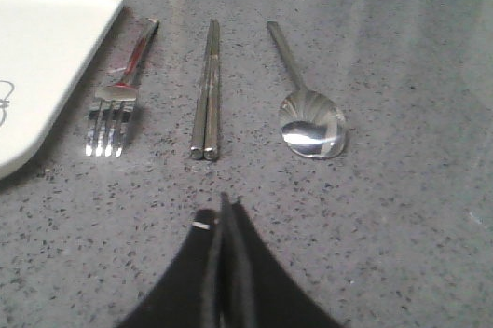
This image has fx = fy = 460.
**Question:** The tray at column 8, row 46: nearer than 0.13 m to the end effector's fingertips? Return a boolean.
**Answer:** false

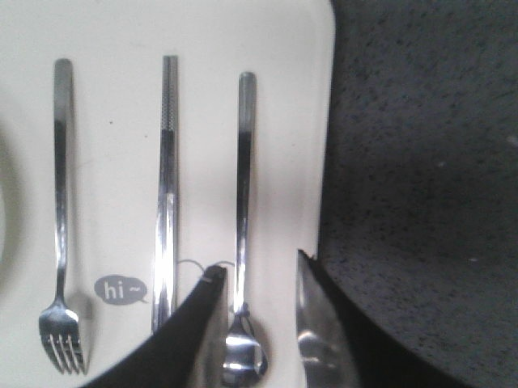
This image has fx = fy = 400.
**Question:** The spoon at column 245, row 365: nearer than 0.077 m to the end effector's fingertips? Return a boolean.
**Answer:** false

